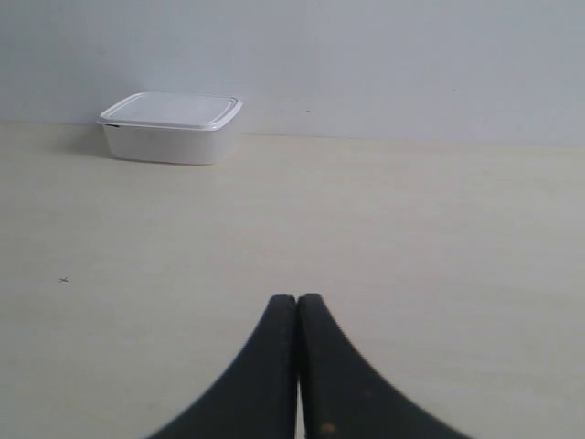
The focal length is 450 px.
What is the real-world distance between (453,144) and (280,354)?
64.6 centimetres

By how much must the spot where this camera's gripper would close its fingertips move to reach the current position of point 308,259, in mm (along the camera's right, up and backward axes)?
(15, -22, -324)

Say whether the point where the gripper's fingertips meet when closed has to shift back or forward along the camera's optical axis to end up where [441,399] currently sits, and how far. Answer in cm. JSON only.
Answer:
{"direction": "forward", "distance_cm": 19.1}

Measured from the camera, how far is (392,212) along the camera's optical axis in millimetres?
515

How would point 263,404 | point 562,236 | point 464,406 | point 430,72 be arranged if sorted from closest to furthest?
point 263,404, point 464,406, point 562,236, point 430,72

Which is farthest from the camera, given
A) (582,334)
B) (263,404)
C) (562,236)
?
(562,236)

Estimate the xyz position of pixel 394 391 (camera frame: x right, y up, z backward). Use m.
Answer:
(0.017, -0.031, -0.074)

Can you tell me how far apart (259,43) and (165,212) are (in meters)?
0.298

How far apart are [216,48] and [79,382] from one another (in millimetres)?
504

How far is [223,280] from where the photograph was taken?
1.378 feet

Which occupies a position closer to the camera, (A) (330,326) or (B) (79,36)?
(A) (330,326)

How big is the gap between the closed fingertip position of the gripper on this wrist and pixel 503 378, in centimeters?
26.9

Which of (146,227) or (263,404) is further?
(146,227)

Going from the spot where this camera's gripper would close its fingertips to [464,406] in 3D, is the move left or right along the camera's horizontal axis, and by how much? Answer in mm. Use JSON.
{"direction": "right", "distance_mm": 115}

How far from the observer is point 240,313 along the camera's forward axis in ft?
1.256

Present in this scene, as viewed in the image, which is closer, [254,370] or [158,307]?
[254,370]

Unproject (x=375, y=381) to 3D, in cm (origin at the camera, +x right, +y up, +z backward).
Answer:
(1.4, -3.0, -7.7)

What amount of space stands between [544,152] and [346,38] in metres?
0.323

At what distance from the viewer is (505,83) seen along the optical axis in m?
0.630

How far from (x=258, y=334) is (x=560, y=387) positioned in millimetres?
313

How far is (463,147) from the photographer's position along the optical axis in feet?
2.177

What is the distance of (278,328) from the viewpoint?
9.6 cm

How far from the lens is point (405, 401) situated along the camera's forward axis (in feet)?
0.233

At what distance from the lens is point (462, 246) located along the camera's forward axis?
45.7 centimetres

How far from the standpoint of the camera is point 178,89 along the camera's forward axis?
28.56 inches

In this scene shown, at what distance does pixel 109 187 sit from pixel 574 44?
628 millimetres

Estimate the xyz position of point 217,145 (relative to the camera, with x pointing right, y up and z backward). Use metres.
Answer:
(-0.102, 0.078, -0.619)
